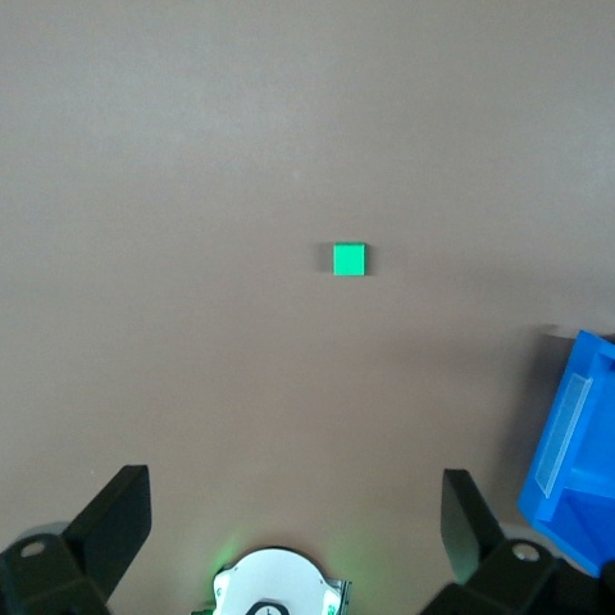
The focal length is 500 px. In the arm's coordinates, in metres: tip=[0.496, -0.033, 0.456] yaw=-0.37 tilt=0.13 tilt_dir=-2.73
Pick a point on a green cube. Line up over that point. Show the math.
Green cube: at (347, 255)
Spot straight below the gripper: (355, 296)
Gap right in the image ≈ -0.006 m
Gap up in the image ≈ 0.051 m
Image right, in the arm's axes = (cos(yaw), sin(yaw)) = (cos(-0.37), sin(-0.37)) = (0.932, -0.362)
Image up, in the arm's axes = (-sin(yaw), cos(yaw)) = (0.362, 0.932)
Move = gap right × image right + gap up × image up = -0.006 × (0.932, -0.362) + 0.051 × (0.362, 0.932) = (0.013, 0.050) m
Target = tip + move = (0.496, -0.033) + (0.013, 0.050) = (0.509, 0.017) m
Distance to move = √(0.013² + 0.050²) = 0.052 m
Lined up already (within 0.02 m)? 0.052 ≥ 0.02, so no
